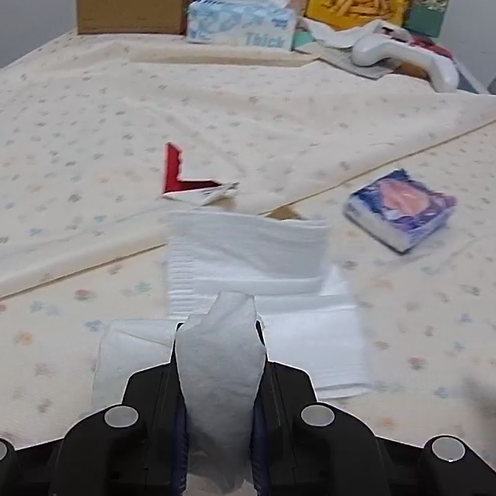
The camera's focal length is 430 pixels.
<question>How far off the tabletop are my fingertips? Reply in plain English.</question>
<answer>The drop is 0.062m.</answer>
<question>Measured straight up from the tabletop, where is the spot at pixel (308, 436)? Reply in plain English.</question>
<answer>It's 0.098m up.</answer>
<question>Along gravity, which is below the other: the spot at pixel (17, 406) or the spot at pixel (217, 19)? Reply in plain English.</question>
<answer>The spot at pixel (17, 406) is lower.</answer>
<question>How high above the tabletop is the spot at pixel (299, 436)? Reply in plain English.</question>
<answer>It's 0.096m up.</answer>
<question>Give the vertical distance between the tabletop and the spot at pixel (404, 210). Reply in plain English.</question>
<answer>It's 0.017m up.</answer>
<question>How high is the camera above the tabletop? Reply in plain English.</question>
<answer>The camera is at 0.175m.</answer>
